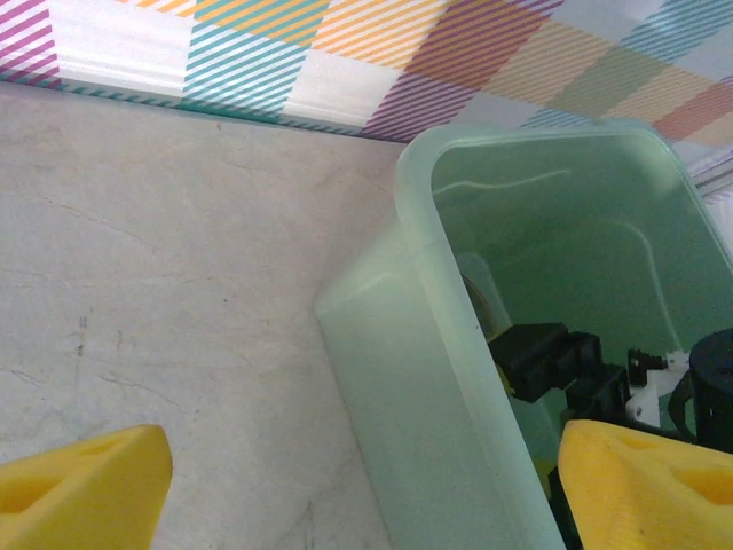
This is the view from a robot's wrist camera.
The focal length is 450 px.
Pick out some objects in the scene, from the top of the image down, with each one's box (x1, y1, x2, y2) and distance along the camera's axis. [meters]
1. checkered striped cloth: [0, 0, 733, 162]; 0.391 m
2. green plastic bin: [316, 121, 733, 550]; 0.362 m

